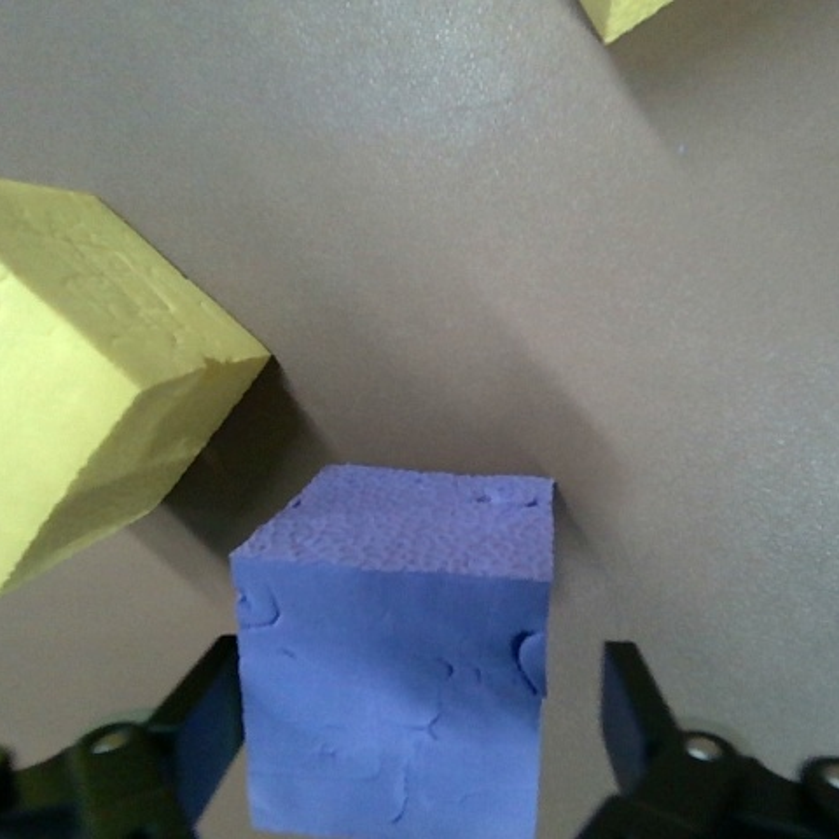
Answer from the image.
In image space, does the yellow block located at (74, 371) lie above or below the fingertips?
above

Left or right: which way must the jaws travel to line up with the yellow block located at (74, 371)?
left

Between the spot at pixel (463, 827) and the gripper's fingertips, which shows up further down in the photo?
the spot at pixel (463, 827)

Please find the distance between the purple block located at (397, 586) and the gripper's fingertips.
0.055 m

